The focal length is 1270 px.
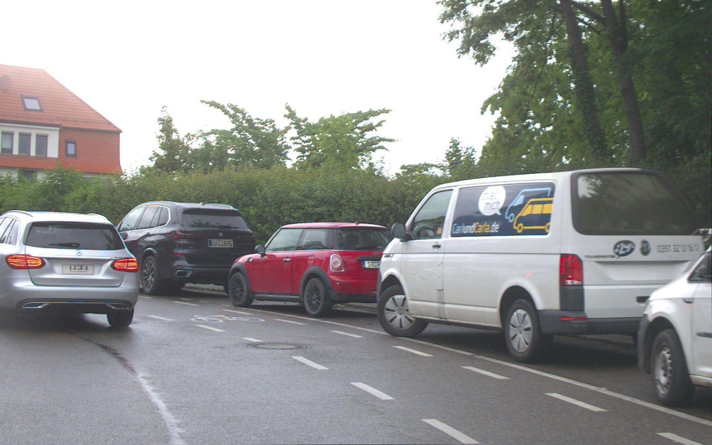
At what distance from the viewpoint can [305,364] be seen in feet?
43.3

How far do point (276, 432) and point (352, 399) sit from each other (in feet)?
6.37

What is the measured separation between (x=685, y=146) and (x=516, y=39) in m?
3.95

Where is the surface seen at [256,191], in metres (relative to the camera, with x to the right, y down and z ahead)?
(-2.24, -0.62, 29.34)

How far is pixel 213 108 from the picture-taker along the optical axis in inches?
1488

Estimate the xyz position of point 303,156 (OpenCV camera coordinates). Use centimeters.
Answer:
(-144, -179, 3695)

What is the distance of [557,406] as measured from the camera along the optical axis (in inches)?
419

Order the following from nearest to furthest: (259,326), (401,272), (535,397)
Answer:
(535,397), (401,272), (259,326)

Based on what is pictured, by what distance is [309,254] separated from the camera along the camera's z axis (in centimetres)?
1946

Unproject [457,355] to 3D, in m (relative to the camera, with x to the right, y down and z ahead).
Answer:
(1.21, 1.59, 14.84)

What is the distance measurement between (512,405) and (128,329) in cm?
658

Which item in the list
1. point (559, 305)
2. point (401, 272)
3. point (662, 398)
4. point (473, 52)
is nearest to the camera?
point (662, 398)

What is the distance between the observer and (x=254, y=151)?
121 feet

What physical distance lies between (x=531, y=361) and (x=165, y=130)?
25320mm

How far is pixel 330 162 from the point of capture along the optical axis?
30144 millimetres

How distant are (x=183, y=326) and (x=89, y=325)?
282cm

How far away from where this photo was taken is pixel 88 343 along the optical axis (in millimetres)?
14851

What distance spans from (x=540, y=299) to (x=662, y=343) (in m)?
2.44

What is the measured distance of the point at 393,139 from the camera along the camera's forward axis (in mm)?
35277

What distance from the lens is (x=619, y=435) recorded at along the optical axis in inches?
366

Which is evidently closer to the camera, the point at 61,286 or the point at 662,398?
the point at 662,398

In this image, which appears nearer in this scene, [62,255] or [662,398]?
[662,398]

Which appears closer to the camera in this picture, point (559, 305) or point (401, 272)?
point (559, 305)
